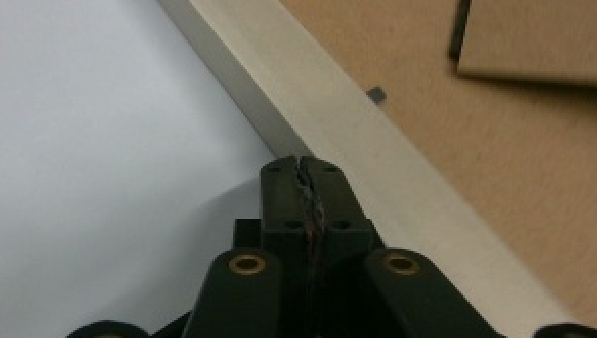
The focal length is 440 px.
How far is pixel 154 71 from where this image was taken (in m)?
0.140

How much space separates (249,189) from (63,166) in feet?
0.174

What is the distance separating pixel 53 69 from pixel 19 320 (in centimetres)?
7.7

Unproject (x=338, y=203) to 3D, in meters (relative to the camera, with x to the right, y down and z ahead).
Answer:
(0.008, 0.007, 0.086)

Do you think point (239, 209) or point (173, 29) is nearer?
point (239, 209)

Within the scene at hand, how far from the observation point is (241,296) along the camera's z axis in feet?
0.208

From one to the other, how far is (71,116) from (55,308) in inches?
2.23

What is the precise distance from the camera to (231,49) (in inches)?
5.15

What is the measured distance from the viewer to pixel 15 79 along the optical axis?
128 mm

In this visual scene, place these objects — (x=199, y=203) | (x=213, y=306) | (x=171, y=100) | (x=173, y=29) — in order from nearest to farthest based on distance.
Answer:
1. (x=213, y=306)
2. (x=199, y=203)
3. (x=171, y=100)
4. (x=173, y=29)

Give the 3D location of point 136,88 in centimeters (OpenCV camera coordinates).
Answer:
(-5.2, -2.6, 13.6)

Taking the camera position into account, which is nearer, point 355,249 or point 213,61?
point 355,249

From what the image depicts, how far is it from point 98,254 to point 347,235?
0.067 meters

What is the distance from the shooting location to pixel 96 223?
0.111 meters

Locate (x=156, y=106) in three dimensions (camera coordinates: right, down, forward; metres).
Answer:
(-0.044, -0.020, 0.135)

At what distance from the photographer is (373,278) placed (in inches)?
2.77

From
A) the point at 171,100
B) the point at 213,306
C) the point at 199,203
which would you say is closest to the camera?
the point at 213,306

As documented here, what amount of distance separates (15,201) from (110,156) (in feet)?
0.089

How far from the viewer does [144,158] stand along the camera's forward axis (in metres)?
0.124

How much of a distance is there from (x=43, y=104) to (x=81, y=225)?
0.043m

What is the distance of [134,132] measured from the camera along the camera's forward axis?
0.128 meters

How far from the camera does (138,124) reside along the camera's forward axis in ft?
0.424

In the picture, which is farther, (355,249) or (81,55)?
(81,55)
